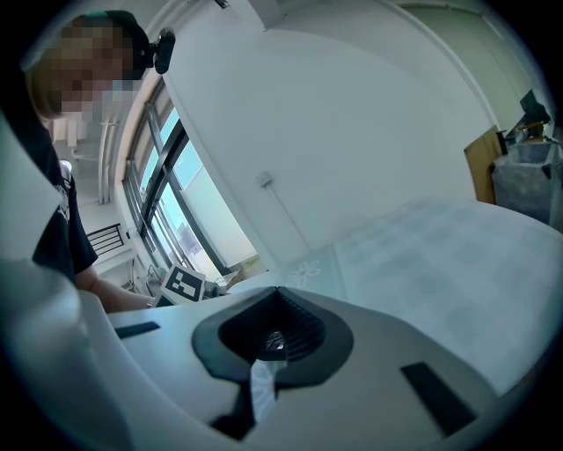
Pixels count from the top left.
Prompt: Which sits in front relative to the camera, the spot at <217, 116> or the spot at <194, 160>?
[A] the spot at <194, 160>
[B] the spot at <217, 116>
Response: [B] the spot at <217, 116>

Prompt: Which sits in front relative to the camera, the spot at <253, 204> or the spot at <391, 182>?
[A] the spot at <391, 182>
[B] the spot at <253, 204>
Response: [A] the spot at <391, 182>

Prompt: Which sits in front relative to the camera, the spot at <226, 176> or the spot at <359, 277>?
[A] the spot at <226, 176>
[B] the spot at <359, 277>
Response: [B] the spot at <359, 277>

Prompt: Tell me the distance from the viewpoint to the spot at <249, 146>.
[A] 296 cm
[B] 82 cm
[C] 156 cm
[D] 43 cm
Response: [B] 82 cm

Prompt: I need the actual distance from the spot at <359, 277> to the spot at <217, 116>, not the on-screen one.
[A] 62 cm
[B] 276 cm
[C] 131 cm
[D] 29 cm
Response: [C] 131 cm

